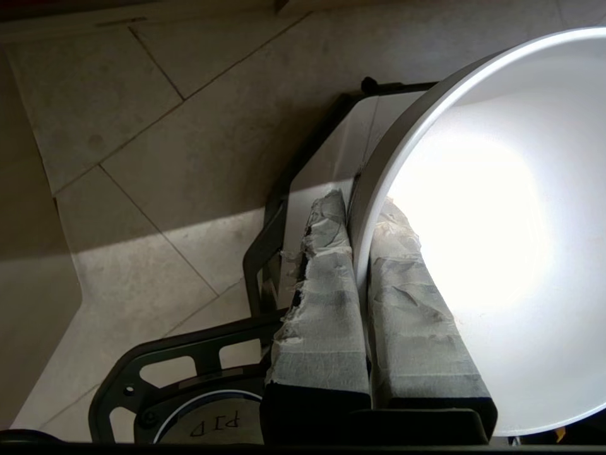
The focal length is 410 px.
Operator: Checking: how far is pixel (263, 179) from pixel (279, 143)?
[1] 39 millimeters
[2] 144 millimeters
[3] 75 millimeters
Robot: [3]
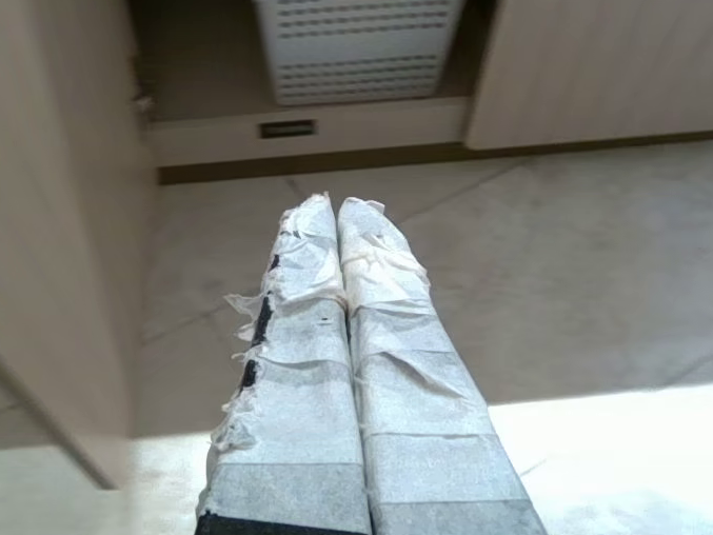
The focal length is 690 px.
Operator: Checking: how far is pixel (272, 2) from pixel (195, 310)?
[1] 69 millimeters
[2] 212 millimeters
[3] 372 millimeters
[4] 121 millimeters
Robot: [3]
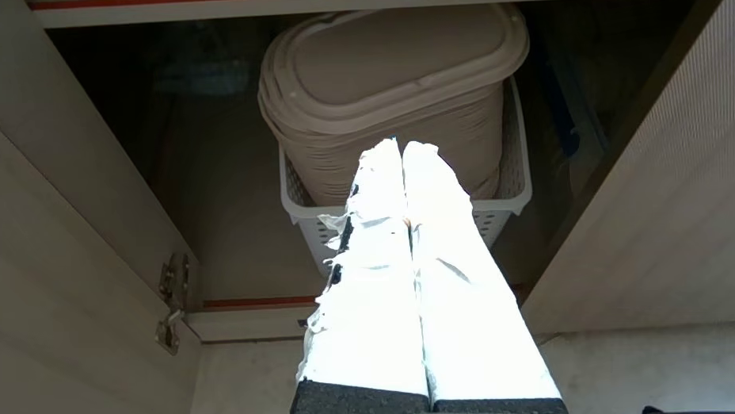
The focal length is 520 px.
Operator: Checking: how far is pixel (597, 286) from pixel (180, 220)?
[1] 572 millimeters
[2] 311 millimeters
[3] 92 millimeters
[4] 170 millimeters
Robot: [1]
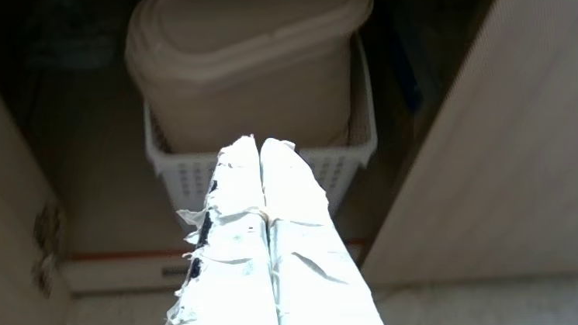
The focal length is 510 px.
Operator: Checking: how far is pixel (573, 312) from pixel (175, 21)?
[1] 704 millimeters
[2] 1230 millimeters
Robot: [1]
